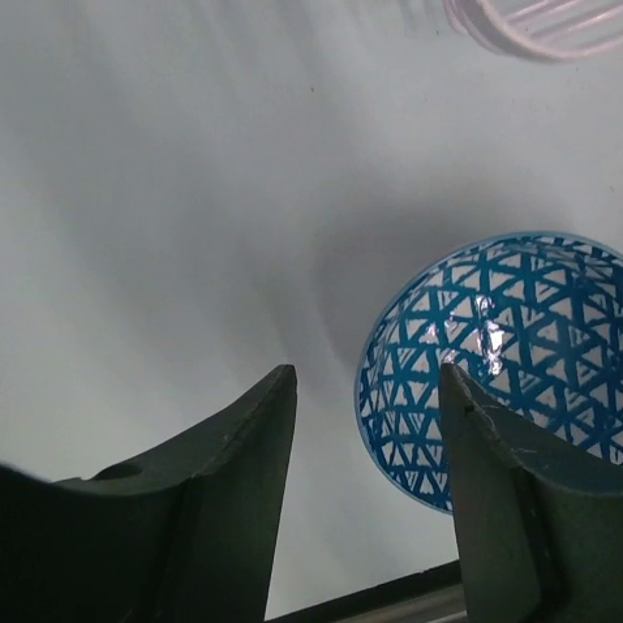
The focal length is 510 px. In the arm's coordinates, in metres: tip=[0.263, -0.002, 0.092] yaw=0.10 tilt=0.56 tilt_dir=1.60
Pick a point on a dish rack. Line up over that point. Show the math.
Dish rack: at (531, 29)
Going straight down, the gripper lands at: (360, 294)
Error right in the image: about 0.067 m
Error up in the image: about 0.104 m
Image right, in the arm's axes = (cos(yaw), sin(yaw)) = (cos(0.10), sin(0.10)) = (0.995, 0.100)
Image up, in the arm's axes = (-sin(yaw), cos(yaw)) = (-0.100, 0.995)
Move = error right * image right + error up * image up = 0.067 * (0.995, 0.100) + 0.104 * (-0.100, 0.995) = (0.056, 0.110) m
Goal = tip + move = (0.263, -0.002) + (0.056, 0.110) = (0.319, 0.108) m
Distance to move = sqrt(0.056^2 + 0.110^2) = 0.123 m
Lined up before moving (within 0.02 m)? 0.123 >= 0.02, so no
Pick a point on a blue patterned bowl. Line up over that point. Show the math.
Blue patterned bowl: at (548, 318)
Going straight down, the gripper lands at: (360, 294)
Error right in the image: about 0.075 m
Error up in the image: about -0.005 m
Image right, in the arm's axes = (cos(yaw), sin(yaw)) = (cos(0.10), sin(0.10)) = (0.995, 0.100)
Image up, in the arm's axes = (-sin(yaw), cos(yaw)) = (-0.100, 0.995)
Move = error right * image right + error up * image up = 0.075 * (0.995, 0.100) + (-0.005) * (-0.100, 0.995) = (0.075, 0.003) m
Goal = tip + move = (0.263, -0.002) + (0.075, 0.003) = (0.338, 0.001) m
Distance to move = sqrt(0.075^2 + 0.003^2) = 0.075 m
Lined up before moving (within 0.02 m)? 0.075 >= 0.02, so no
